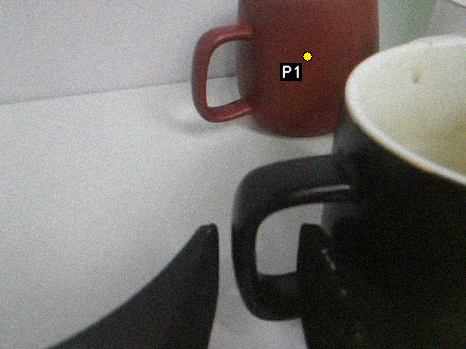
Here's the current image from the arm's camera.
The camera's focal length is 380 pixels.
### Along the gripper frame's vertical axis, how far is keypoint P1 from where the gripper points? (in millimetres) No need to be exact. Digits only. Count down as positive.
-50

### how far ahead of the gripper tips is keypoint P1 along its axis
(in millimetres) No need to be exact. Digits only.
108

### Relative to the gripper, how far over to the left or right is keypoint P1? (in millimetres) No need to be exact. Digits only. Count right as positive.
28

